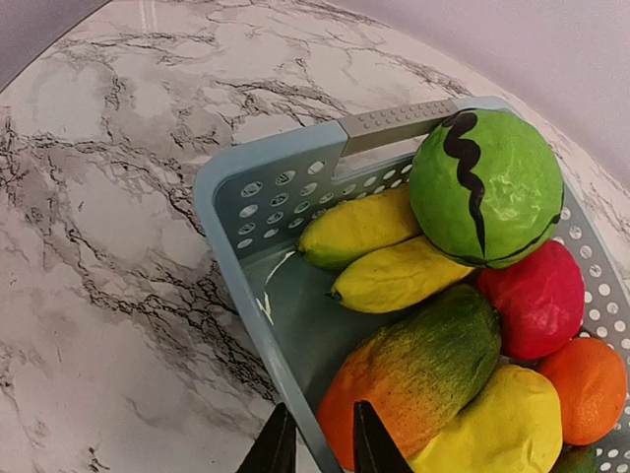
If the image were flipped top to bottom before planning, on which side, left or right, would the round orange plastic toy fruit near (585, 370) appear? right
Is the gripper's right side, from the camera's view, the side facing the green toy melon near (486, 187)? yes
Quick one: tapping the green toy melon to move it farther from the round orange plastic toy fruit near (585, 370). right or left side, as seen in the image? right
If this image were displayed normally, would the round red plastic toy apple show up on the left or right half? right
